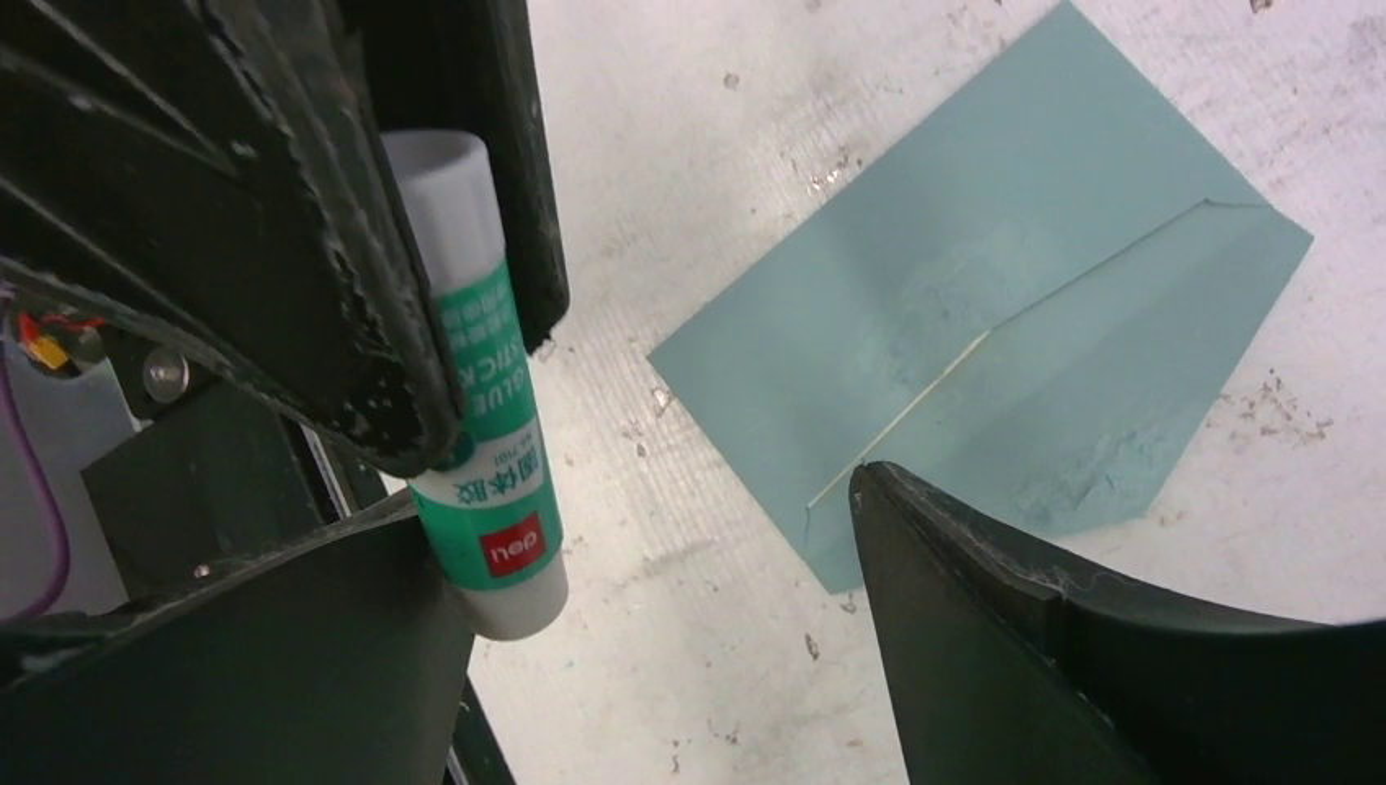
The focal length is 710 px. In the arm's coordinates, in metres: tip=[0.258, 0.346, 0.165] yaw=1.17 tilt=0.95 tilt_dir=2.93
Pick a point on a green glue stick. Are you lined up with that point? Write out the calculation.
Green glue stick: pixel (482, 497)
Spot straight below the gripper: (673, 478)
Gap right in the picture ≈ -0.007 m
Gap up in the picture ≈ 0.002 m
Picture right, in the arm's axes = (cos(yaw), sin(yaw)) = (cos(1.17), sin(1.17)) = (0.390, 0.921)
Picture up, in the arm's axes = (-sin(yaw), cos(yaw)) = (-0.921, 0.390)
Move = gap right × picture right + gap up × picture up = -0.007 × (0.390, 0.921) + 0.002 × (-0.921, 0.390) = (-0.005, -0.006) m
Target = tip + move = (0.258, 0.346) + (-0.005, -0.006) = (0.253, 0.340) m
Length of the move = √((-0.005)² + (-0.006)²) = 0.008 m
Lined up (within 0.02 m)? 0.008 < 0.02, so yes
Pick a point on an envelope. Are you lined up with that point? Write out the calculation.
Envelope: pixel (989, 331)
Spot straight below the gripper: (673, 478)
Gap right in the picture ≈ 0.086 m
Gap up in the picture ≈ 0.050 m
Picture right, in the arm's axes = (cos(yaw), sin(yaw)) = (cos(1.17), sin(1.17)) = (0.390, 0.921)
Picture up, in the arm's axes = (-sin(yaw), cos(yaw)) = (-0.921, 0.390)
Move = gap right × picture right + gap up × picture up = 0.086 × (0.390, 0.921) + 0.050 × (-0.921, 0.390) = (-0.013, 0.099) m
Target = tip + move = (0.258, 0.346) + (-0.013, 0.099) = (0.245, 0.445) m
Length of the move = √((-0.013)² + 0.099²) = 0.100 m
Lined up (within 0.02 m)? 0.100 ≥ 0.02, so no
